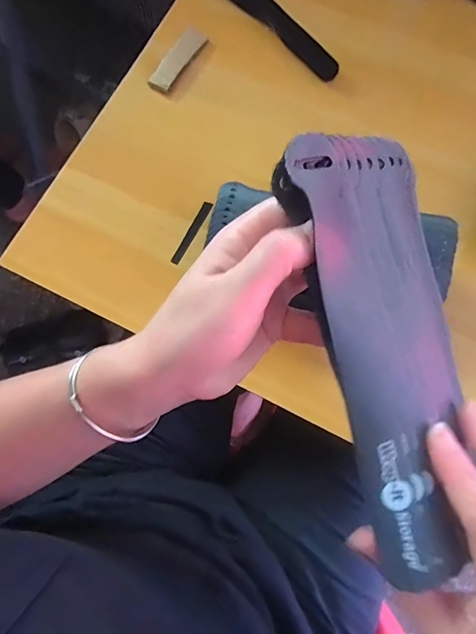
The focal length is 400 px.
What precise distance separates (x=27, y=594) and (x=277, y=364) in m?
0.227

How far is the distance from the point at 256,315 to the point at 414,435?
0.290ft

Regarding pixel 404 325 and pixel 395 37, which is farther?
pixel 395 37

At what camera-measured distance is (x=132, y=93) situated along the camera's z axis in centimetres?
44.4

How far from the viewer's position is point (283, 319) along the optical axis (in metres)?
0.223

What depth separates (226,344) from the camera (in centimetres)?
17.9

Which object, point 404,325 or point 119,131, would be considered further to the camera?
point 119,131

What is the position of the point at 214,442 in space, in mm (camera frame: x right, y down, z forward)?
(-28, 150, 480)

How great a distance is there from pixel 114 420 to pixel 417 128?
1.457 feet

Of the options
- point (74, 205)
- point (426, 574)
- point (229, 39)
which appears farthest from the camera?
point (229, 39)

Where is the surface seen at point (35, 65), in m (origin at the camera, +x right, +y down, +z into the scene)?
(-0.379, -0.472, 0.752)

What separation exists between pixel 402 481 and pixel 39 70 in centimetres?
91.8

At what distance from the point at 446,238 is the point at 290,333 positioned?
0.196 m

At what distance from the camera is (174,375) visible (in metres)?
0.187

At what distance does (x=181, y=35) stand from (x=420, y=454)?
0.508m

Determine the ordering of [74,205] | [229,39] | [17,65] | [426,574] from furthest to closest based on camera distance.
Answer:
[17,65] → [229,39] → [74,205] → [426,574]

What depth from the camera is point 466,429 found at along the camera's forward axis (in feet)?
0.613

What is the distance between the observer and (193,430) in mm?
475

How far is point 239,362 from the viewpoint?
209 mm

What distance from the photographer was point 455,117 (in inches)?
17.44

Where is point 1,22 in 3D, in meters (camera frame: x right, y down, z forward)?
(-0.388, -0.483, 0.658)

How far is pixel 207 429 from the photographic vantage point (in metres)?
0.489
